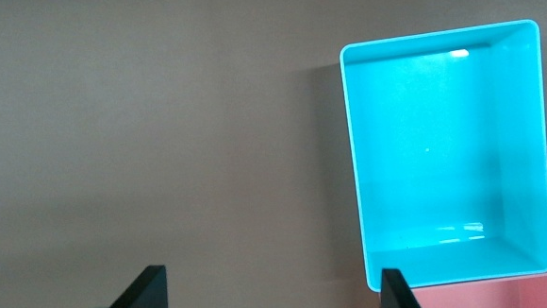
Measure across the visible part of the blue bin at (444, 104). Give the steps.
Actual size ≈ 25.1 cm
Edges: (354, 166), (546, 144)
Size in the image = sqrt((546 - 354)^2 + (166 - 144)^2) = 193 px
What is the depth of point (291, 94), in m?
0.551
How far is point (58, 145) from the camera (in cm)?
57.1
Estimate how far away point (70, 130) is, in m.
0.568
